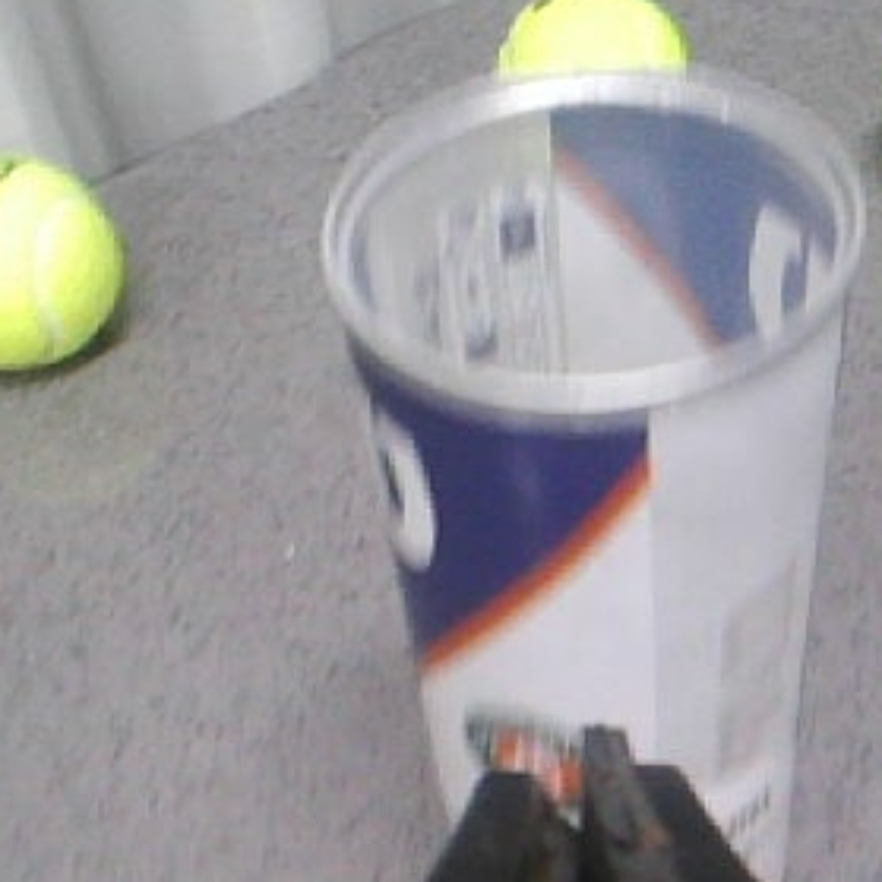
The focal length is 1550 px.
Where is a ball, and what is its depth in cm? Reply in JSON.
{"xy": [4, 245], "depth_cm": 47.9}
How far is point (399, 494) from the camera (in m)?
0.232
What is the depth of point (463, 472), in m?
0.214
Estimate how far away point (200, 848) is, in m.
0.396
